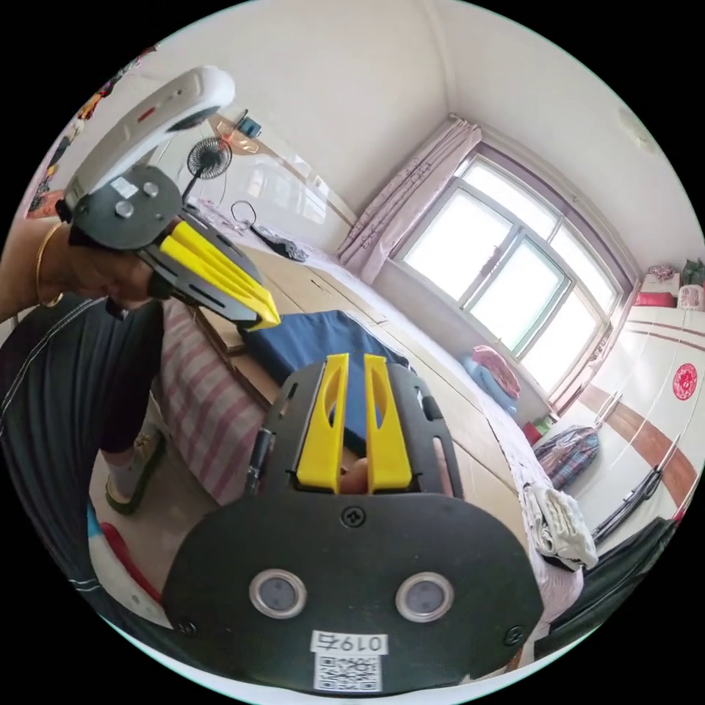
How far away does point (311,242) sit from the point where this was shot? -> 1.84 meters
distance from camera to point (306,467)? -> 0.06 meters
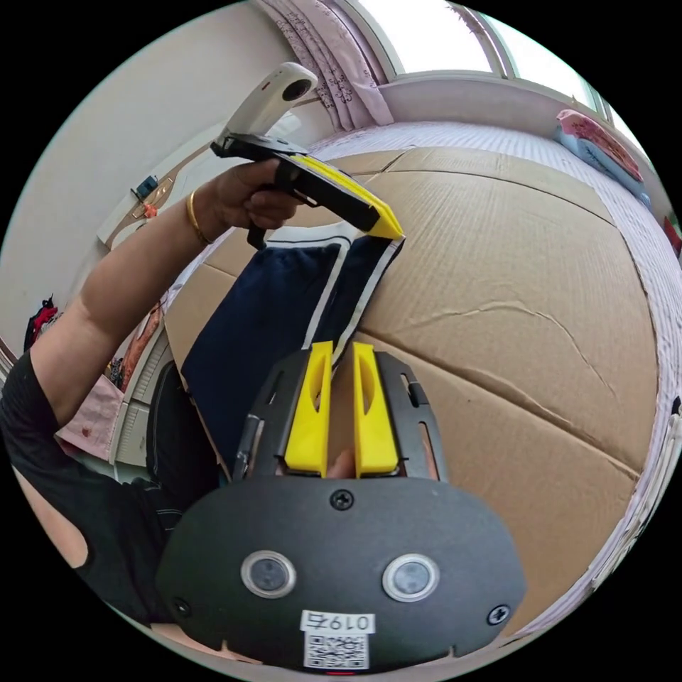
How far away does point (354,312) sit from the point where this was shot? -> 0.21 meters
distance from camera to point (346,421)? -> 0.19 meters
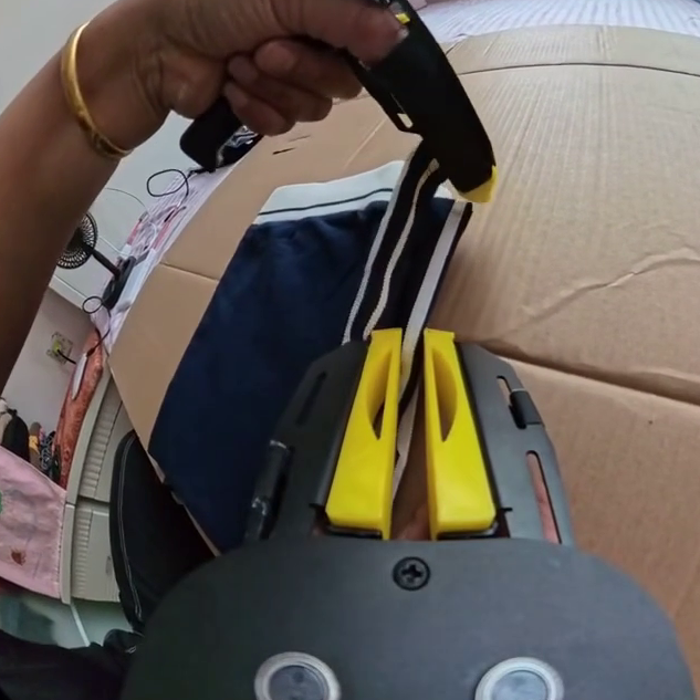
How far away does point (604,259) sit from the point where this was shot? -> 0.16 meters
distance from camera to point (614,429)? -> 0.12 meters
